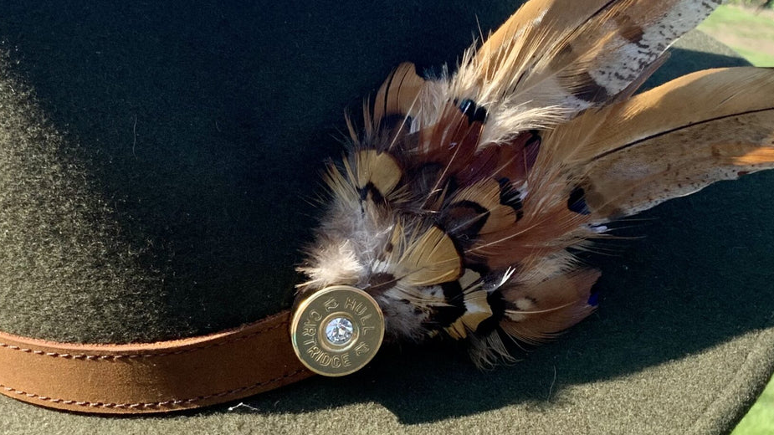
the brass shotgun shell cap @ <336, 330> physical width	2.2 cm
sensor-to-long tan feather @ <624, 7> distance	30.3 cm
